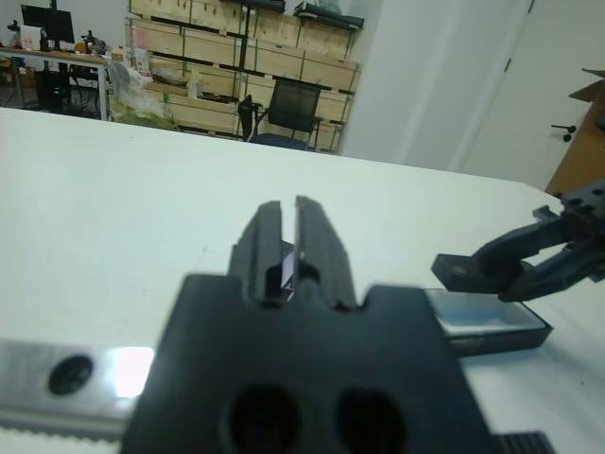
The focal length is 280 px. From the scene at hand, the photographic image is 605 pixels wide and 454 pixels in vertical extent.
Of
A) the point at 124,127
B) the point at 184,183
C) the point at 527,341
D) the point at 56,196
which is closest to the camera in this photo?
the point at 527,341

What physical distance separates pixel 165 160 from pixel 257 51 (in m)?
2.943

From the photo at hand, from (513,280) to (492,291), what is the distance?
0.68 inches

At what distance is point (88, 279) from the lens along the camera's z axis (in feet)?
0.691

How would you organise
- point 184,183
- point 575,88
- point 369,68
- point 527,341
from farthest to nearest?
point 369,68 → point 575,88 → point 184,183 → point 527,341

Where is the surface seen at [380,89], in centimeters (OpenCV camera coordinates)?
(92.5, -140.4, 280.2)

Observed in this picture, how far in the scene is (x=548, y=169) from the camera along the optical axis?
216.1 centimetres

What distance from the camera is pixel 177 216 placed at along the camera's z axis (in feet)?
1.021

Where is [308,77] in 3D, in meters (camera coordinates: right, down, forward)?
(0.215, -1.621, 2.974)

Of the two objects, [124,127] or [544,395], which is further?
[124,127]

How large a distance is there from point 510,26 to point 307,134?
6.941ft

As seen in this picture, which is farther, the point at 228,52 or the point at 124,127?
the point at 228,52

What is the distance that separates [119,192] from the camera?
13.18 inches

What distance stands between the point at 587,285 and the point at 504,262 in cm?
24.3

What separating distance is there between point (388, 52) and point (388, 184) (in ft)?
9.018

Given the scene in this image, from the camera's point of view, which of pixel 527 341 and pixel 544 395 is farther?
pixel 527 341

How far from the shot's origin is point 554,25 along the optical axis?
85.53 inches

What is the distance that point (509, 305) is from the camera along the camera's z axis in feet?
0.783

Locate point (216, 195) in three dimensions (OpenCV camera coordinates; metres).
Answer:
(-0.098, -0.045, 0.376)

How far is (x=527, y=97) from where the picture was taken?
2.409m

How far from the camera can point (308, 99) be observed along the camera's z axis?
272.8cm

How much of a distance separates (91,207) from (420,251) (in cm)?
37.9

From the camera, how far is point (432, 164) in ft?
10.194
